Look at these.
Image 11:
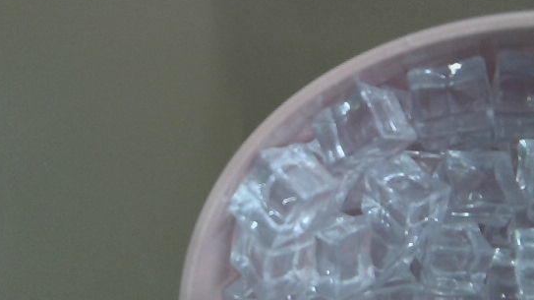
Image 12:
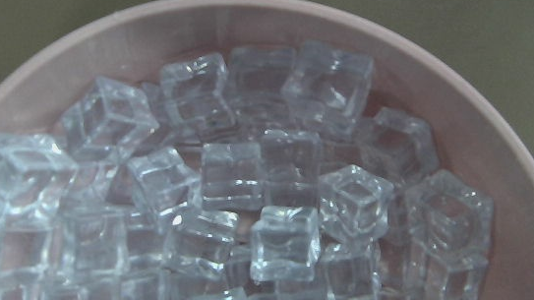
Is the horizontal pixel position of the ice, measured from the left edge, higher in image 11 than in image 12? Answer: yes
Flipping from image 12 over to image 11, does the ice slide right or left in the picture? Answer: right
